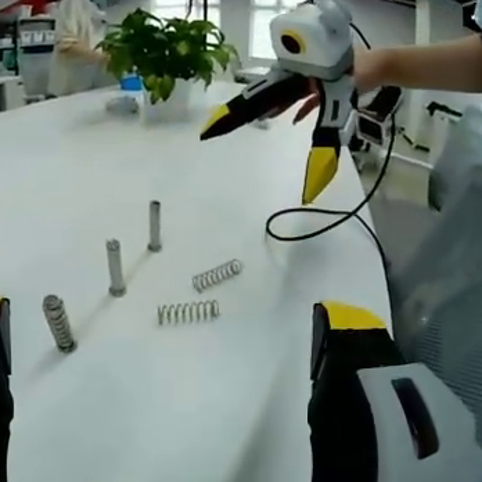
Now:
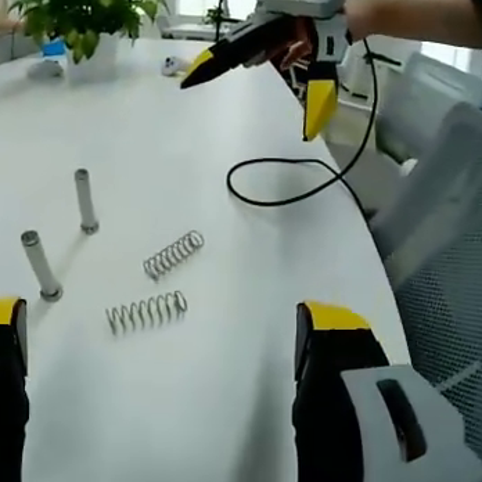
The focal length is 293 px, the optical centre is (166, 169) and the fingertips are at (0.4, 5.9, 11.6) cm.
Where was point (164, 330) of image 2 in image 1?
[200, 328]
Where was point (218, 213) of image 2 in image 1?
[257, 249]
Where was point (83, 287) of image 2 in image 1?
[142, 289]
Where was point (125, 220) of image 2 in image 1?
[183, 245]
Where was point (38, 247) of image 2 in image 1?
[117, 253]
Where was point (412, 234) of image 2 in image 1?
[421, 283]
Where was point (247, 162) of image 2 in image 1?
[288, 210]
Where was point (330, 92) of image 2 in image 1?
[331, 158]
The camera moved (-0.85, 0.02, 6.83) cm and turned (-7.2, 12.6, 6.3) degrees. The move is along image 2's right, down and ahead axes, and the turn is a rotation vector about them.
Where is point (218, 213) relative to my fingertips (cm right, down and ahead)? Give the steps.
Same point in image 1: (257, 249)
Lens distortion: too large to triangulate
Estimated depth ≈ 27.1 cm
Right of the camera ≈ 4.9 cm
Down from the camera ≈ 4.2 cm
From the fingertips = (right, down, depth) - fingertips = (4.9, 4.2, 27.1) - (0.4, 5.9, 11.6) = (4.5, -1.7, 15.5) cm
Would the fingertips close on that exact spot? no
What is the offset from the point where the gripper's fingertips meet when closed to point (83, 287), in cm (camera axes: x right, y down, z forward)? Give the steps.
Same point in image 1: (142, 289)
Lens distortion: large, but it has little effect on this depth
With the camera's turn undone = (142, 289) rotated by (7.2, -12.6, -6.3) degrees = (89, 257)
Parallax in y = 257 - 287 = -30 px
Pixels from centre = 257 - 169 = 88 px
Depth = (focal length · move down - pixels from centre · move ahead) / parallax = (293 · 0.02 - 88 · 6.83) / (-30) = (5.86 - 601.04) / (-30) = -595.18 / (-30) = 19.8 cm
Right of the camera ≈ -6.1 cm
Down from the camera ≈ 8.7 cm
From the fingertips = (right, down, depth) - fingertips = (-6.1, 8.7, 19.8) - (0.4, 5.9, 11.6) = (-6.5, 2.8, 8.2) cm
Would the fingertips close on that exact spot? no
